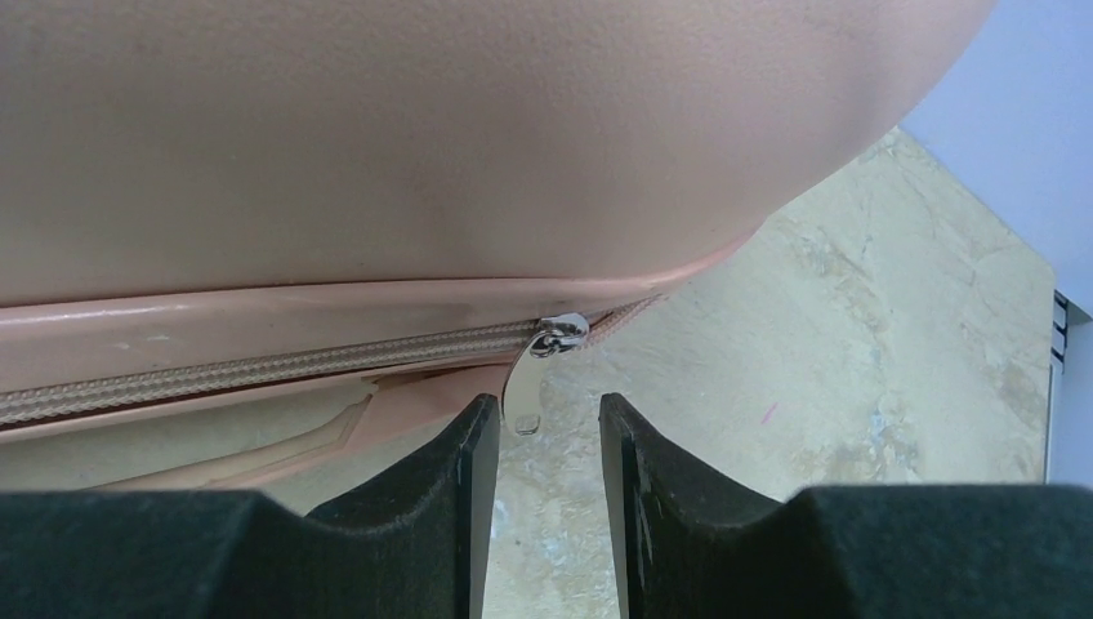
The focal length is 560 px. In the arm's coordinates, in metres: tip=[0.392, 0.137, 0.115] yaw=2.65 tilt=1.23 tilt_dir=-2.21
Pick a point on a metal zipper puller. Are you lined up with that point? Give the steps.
Metal zipper puller: at (560, 335)
Spot straight below the gripper: (459, 464)
Error right in the image ≈ -0.005 m (measured in the arm's xy plane; from this camera angle, the point appears right of the landing spot)
Error up in the image ≈ 0.016 m
Image right, in the arm's axes = (cos(yaw), sin(yaw)) = (cos(2.65), sin(2.65)) = (-0.882, 0.472)
Image up, in the arm's axes = (-sin(yaw), cos(yaw)) = (-0.472, -0.882)
Move = error right · image right + error up · image up = -0.005 · (-0.882, 0.472) + 0.016 · (-0.472, -0.882) = (-0.003, -0.016) m
Target = tip + move = (0.392, 0.137) + (-0.003, -0.016) = (0.389, 0.121) m
Distance to move = √((-0.003)² + (-0.016)²) = 0.016 m
Lined up (within 0.02 m)? 0.016 < 0.02, so yes
